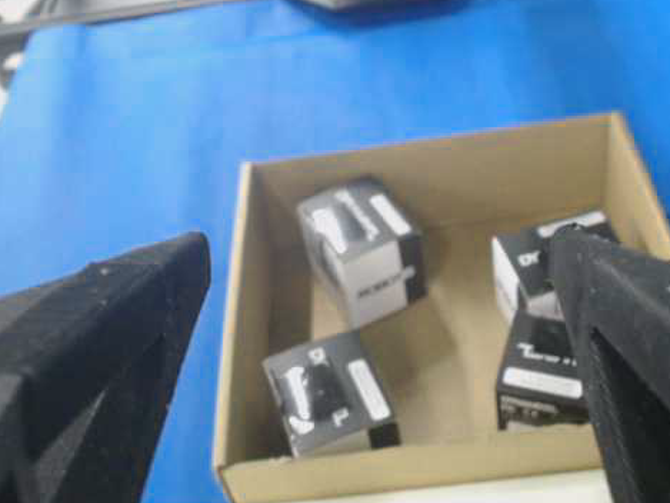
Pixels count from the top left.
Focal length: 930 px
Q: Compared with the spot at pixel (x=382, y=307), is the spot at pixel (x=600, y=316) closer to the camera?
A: yes
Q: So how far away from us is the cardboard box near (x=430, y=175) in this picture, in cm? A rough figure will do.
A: 55cm
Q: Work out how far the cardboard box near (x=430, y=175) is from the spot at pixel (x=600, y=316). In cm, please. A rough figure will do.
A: 42cm
